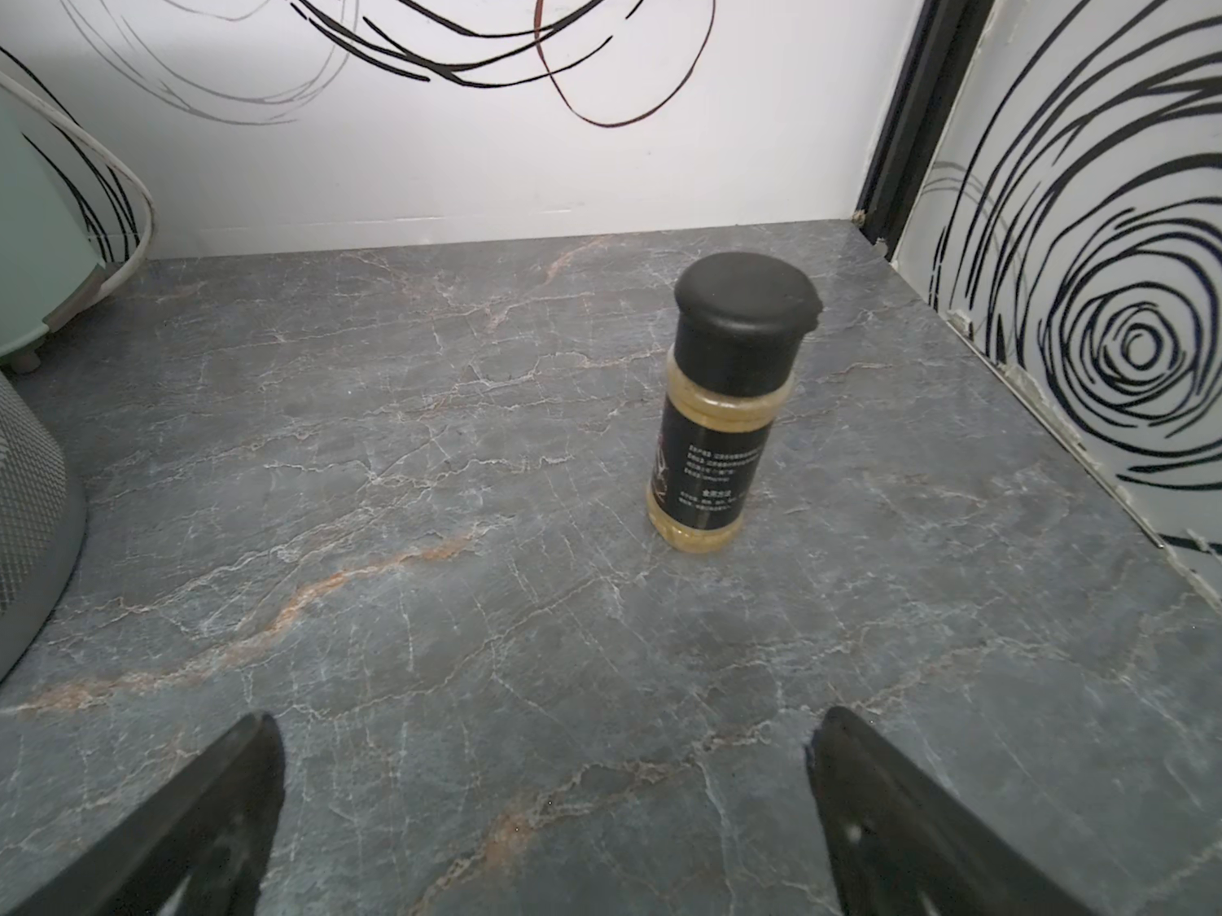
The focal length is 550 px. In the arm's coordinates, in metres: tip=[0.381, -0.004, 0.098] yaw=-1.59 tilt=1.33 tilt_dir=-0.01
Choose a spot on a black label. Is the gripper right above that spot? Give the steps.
Black label: pixel (712, 459)
Going straight down, the gripper lands at: (567, 879)
Offset right in the image ≈ 0.053 m
Offset up in the image ≈ 0.097 m
Image right, in the arm's axes = (cos(yaw), sin(yaw)) = (cos(-1.59), sin(-1.59)) = (-0.019, -1.000)
Image up, in the arm's axes = (-sin(yaw), cos(yaw)) = (1.000, -0.019)
Move = offset right × image right + offset up × image up = 0.053 × (-0.019, -1.000) + 0.097 × (1.000, -0.019) = (0.096, -0.055) m
Goal = tip + move = (0.381, -0.004) + (0.096, -0.055) = (0.477, -0.059) m
Distance to move = √(0.096² + (-0.055)²) = 0.111 m
Lined up (within 0.02 m)? 0.111 ≥ 0.02, so no
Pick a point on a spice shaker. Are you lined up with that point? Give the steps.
Spice shaker: pixel (727, 335)
Going straight down, the gripper lands at: (567, 879)
Offset right in the image ≈ 0.050 m
Offset up in the image ≈ 0.096 m
Image right, in the arm's axes = (cos(yaw), sin(yaw)) = (cos(-1.59), sin(-1.59)) = (-0.019, -1.000)
Image up, in the arm's axes = (-sin(yaw), cos(yaw)) = (1.000, -0.019)
Move = offset right × image right + offset up × image up = 0.050 × (-0.019, -1.000) + 0.096 × (1.000, -0.019) = (0.095, -0.052) m
Goal = tip + move = (0.381, -0.004) + (0.095, -0.052) = (0.476, -0.056) m
Distance to move = √(0.095² + (-0.052)²) = 0.108 m
Lined up (within 0.02 m)? 0.108 ≥ 0.02, so no
